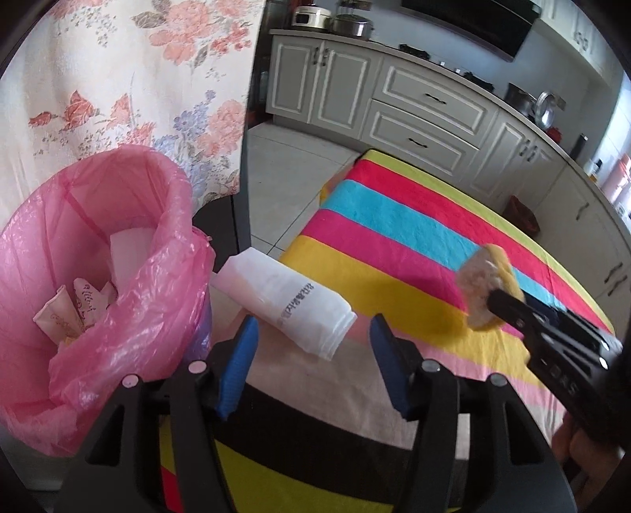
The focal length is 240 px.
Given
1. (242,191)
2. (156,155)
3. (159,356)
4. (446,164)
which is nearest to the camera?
(159,356)

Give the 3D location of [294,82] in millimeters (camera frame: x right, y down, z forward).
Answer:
(-136, -1226, 1358)

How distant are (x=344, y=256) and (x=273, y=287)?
8.0cm

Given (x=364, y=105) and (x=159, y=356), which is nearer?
(x=159, y=356)

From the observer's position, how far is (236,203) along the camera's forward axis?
0.623 metres

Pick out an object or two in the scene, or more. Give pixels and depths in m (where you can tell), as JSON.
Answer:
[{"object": "white folded plastic bag", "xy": [294, 302], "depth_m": 0.147}, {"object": "pink bag", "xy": [98, 276]}]

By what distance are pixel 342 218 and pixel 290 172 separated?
3.932 ft

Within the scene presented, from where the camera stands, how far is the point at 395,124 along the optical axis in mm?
1306

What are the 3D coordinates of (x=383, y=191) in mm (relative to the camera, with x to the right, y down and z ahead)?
(85, -83, 279)

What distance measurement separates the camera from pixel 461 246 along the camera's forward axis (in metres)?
0.245

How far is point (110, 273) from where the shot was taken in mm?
236

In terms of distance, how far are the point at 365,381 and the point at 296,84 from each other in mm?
1781

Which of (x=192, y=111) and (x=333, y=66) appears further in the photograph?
(x=333, y=66)

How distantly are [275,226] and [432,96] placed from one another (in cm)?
118.9

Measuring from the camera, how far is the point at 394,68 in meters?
1.041

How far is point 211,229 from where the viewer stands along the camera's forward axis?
56.7cm

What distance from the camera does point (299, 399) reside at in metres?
0.137

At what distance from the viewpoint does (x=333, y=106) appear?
1397mm
